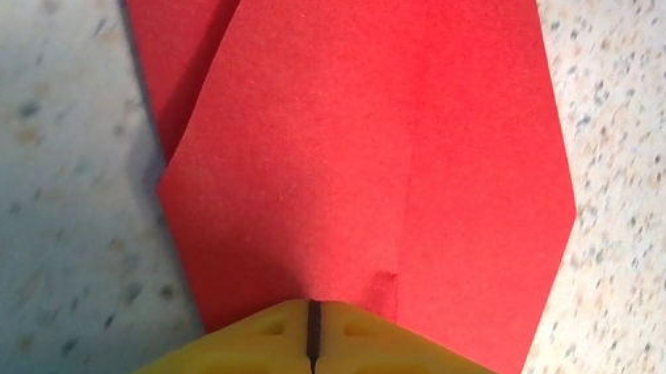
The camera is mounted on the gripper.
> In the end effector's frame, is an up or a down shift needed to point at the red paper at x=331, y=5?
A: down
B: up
B
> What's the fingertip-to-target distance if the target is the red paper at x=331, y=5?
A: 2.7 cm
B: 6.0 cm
B
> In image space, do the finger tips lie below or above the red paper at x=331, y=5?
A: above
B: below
B
